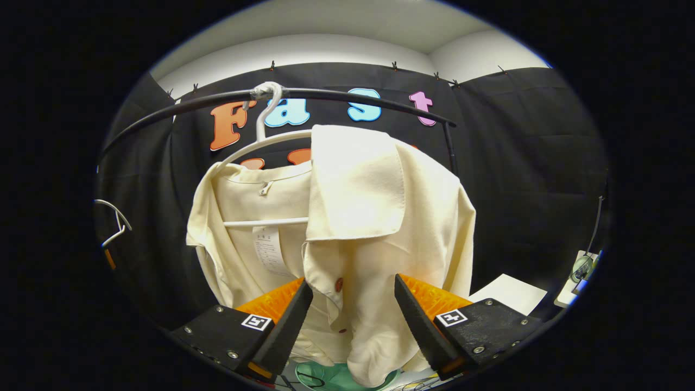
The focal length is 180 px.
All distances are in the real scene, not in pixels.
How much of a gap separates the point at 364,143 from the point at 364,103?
196 millimetres

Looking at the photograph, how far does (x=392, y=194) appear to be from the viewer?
11.6 centimetres

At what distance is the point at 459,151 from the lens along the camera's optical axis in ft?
3.485

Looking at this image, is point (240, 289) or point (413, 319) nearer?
point (413, 319)

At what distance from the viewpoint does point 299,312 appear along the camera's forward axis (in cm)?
9.6

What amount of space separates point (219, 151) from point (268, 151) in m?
0.316

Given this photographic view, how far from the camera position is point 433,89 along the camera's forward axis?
100.3 cm

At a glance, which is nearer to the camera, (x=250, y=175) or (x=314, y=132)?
(x=314, y=132)

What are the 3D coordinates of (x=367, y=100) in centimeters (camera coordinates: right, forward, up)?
(3.3, 25.4, 19.6)

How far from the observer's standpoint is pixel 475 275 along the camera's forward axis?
42.74 inches

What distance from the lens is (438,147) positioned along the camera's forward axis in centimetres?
102.1

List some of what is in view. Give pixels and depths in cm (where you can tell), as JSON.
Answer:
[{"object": "hamper", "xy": [320, 377]}, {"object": "rail", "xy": [336, 96], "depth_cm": 22.9}, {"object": "shirt", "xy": [353, 227], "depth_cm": 10.6}]

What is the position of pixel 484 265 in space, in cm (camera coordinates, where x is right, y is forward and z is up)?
(115.3, 102.9, -63.0)

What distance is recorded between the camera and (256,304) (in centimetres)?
8.2

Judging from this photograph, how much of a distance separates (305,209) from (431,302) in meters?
0.144

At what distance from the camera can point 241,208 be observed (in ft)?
0.626

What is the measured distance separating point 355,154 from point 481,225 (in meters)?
1.461
